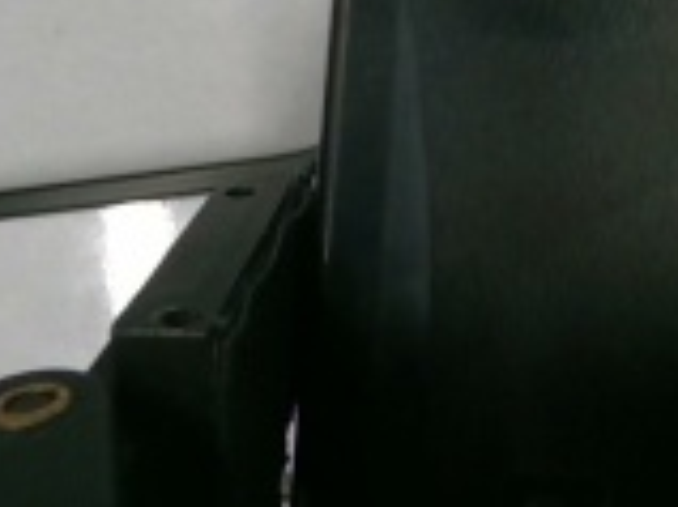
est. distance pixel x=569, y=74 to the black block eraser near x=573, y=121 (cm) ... 0.4
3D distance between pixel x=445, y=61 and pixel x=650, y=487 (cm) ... 4.0
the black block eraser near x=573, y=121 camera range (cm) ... 7.7
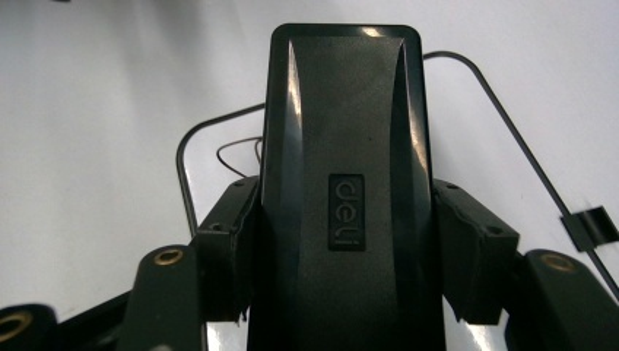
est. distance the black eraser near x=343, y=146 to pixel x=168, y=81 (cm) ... 13.1
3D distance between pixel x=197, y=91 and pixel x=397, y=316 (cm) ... 14.8
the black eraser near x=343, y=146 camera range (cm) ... 8.3
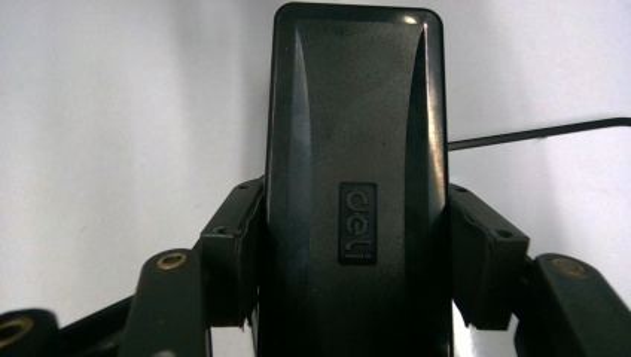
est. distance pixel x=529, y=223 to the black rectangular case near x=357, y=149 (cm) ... 7.9
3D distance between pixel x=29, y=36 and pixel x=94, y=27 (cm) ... 2.4
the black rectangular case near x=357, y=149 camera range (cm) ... 7.8
